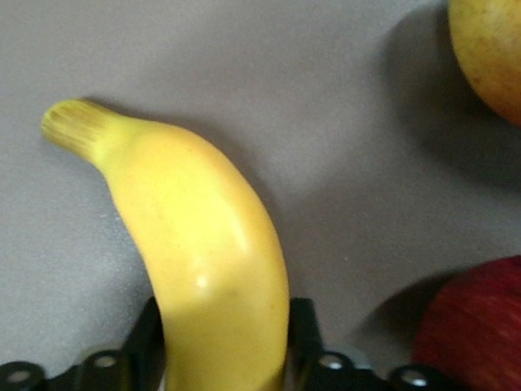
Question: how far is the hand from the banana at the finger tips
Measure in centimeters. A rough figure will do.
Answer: Roughly 6 cm

